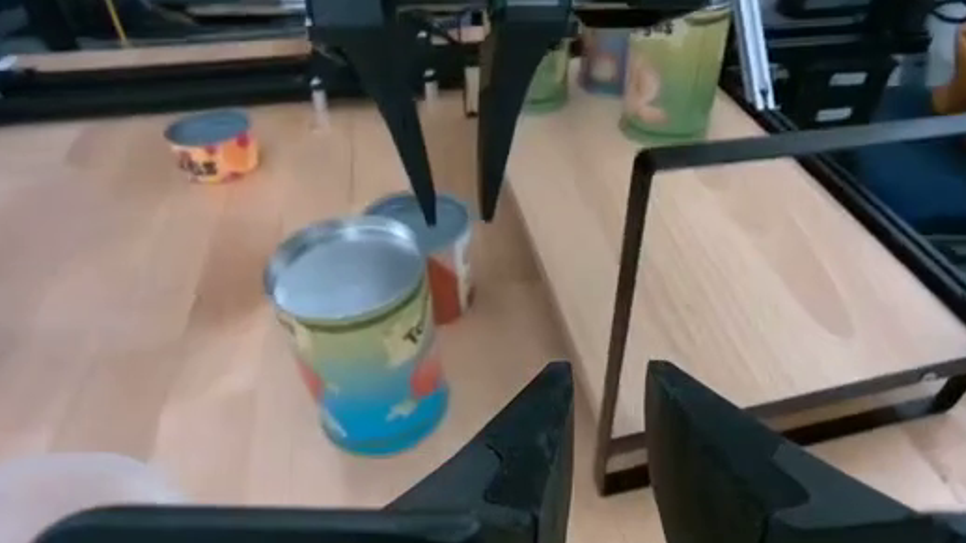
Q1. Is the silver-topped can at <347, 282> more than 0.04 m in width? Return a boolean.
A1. True

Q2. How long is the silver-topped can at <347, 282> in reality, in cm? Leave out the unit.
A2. 11.4

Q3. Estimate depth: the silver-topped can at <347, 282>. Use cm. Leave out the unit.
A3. 25.3

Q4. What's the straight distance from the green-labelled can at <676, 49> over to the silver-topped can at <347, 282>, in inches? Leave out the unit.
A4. 10.5

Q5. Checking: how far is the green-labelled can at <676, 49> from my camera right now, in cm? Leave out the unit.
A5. 39.4

